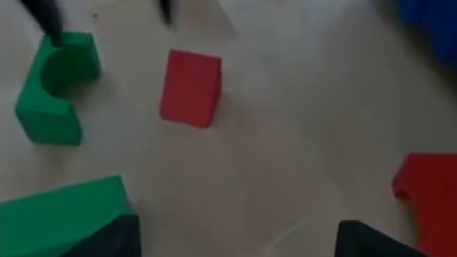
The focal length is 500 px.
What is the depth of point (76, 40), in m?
0.290
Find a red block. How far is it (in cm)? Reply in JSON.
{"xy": [437, 182], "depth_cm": 23.1}
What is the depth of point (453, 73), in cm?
30.2
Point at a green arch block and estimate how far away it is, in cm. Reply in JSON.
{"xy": [65, 66], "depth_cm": 29.8}
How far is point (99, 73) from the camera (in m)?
0.314
